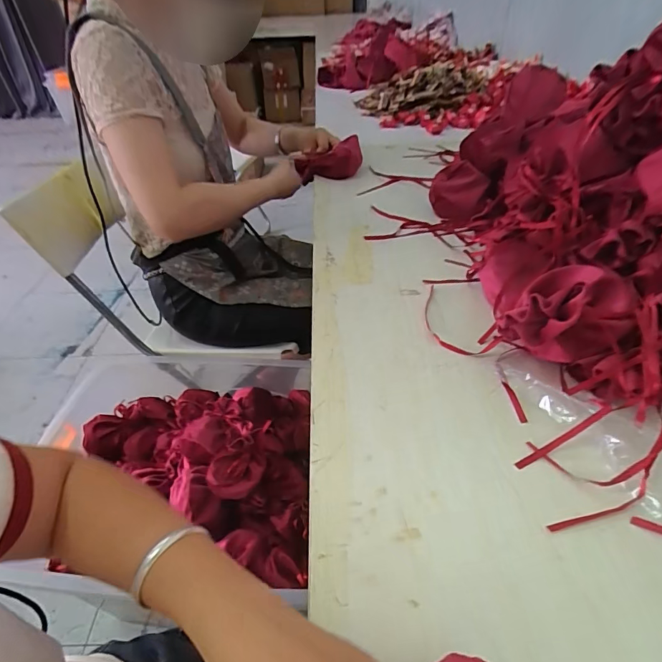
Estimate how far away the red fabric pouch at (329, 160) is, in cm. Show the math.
Opposite edges: (298, 175), (361, 151)
True size ≈ 14.2 cm
Size in the image = √((361 − 298)² + (175 − 151)²) = 67 px
Focal length ≈ 410 px
Depth = focal length × true size ÷ size in the image = 410 × 14.2 ÷ 67 = 86.9 cm
